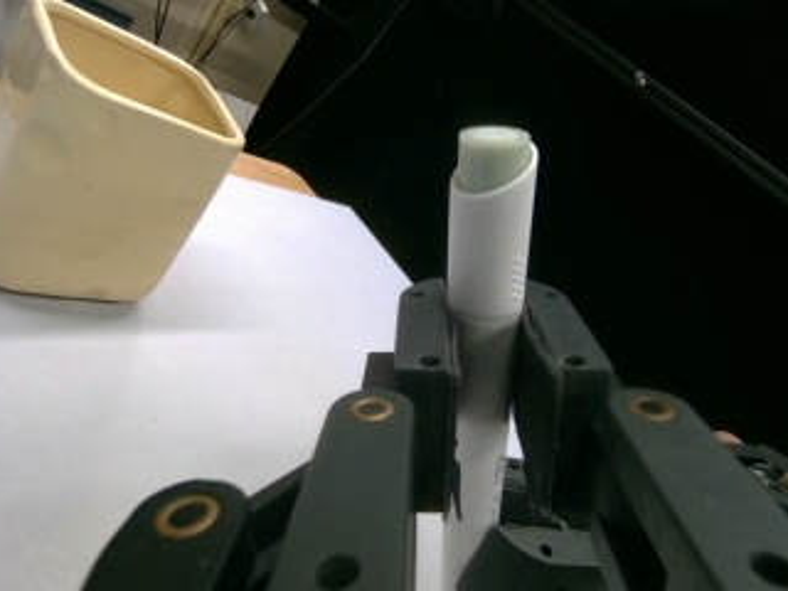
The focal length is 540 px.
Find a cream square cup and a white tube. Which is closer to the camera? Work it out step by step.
Cream square cup: at (107, 141), depth ~ 20.5 cm
White tube: at (493, 178), depth ~ 8.4 cm
Compare the depths: 8.4 < 20.5
Answer: white tube
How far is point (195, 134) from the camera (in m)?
0.224
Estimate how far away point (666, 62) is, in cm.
106.1
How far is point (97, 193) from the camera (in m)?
0.217
